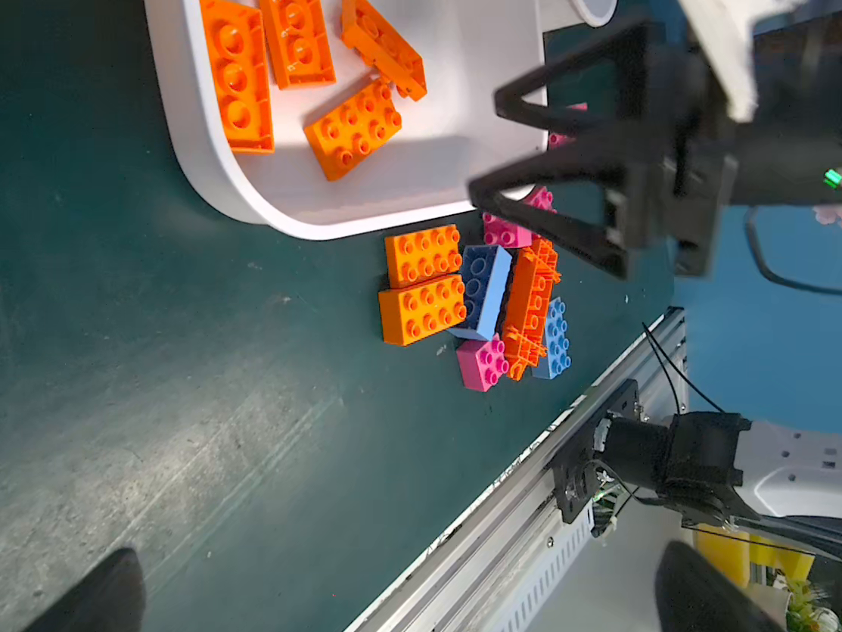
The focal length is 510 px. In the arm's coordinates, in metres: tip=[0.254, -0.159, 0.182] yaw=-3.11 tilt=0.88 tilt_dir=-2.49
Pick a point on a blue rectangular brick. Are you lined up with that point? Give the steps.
Blue rectangular brick: at (486, 258)
Going straight down, the gripper lands at: (110, 404)
Error right in the image ~ 0.249 m
Error up in the image ~ 0.060 m
Image right, in the arm's axes = (cos(yaw), sin(yaw)) = (cos(-3.11), sin(-3.11)) = (-1.000, -0.032)
Image up, in the arm's axes = (-sin(yaw), cos(yaw)) = (0.032, -1.000)
Move = error right * image right + error up * image up = 0.249 * (-1.000, -0.032) + 0.060 * (0.032, -1.000) = (-0.247, -0.068) m
New position = tip + move = (0.254, -0.159) + (-0.247, -0.068) = (0.007, -0.227) m
Length of the move = sqrt((-0.247)**2 + (-0.068)**2) = 0.256 m
Lined up (within 0.02 m)? 0.256 >= 0.02, so no
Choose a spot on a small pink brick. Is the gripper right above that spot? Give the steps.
Small pink brick: at (481, 356)
Going straight down, the gripper lands at: (110, 404)
Error right in the image ~ 0.243 m
Error up in the image ~ -0.007 m (measured in the arm's xy plane; from this camera angle, the point appears above the landing spot)
Image right, in the arm's axes = (cos(yaw), sin(yaw)) = (cos(-3.11), sin(-3.11)) = (-1.000, -0.032)
Image up, in the arm's axes = (-sin(yaw), cos(yaw)) = (0.032, -1.000)
Move = error right * image right + error up * image up = 0.243 * (-1.000, -0.032) + (-0.007) * (0.032, -1.000) = (-0.243, -0.001) m
New position = tip + move = (0.254, -0.159) + (-0.243, -0.001) = (0.011, -0.160) m
Length of the move = sqrt((-0.243)**2 + (-0.001)**2) = 0.243 m
Lined up (within 0.02 m)? 0.243 >= 0.02, so no
